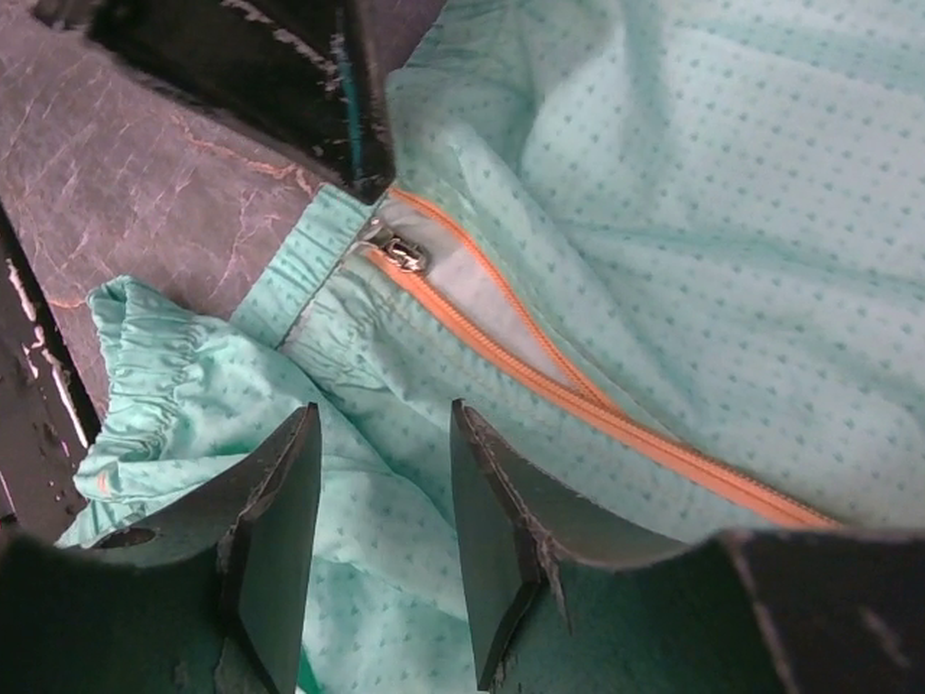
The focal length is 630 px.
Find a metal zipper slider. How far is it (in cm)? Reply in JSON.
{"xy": [405, 253], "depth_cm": 20.1}
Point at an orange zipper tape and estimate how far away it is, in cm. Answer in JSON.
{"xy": [685, 461], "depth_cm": 16.0}
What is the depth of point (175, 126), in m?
0.239
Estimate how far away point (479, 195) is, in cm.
17.6
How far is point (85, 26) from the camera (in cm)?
12.0
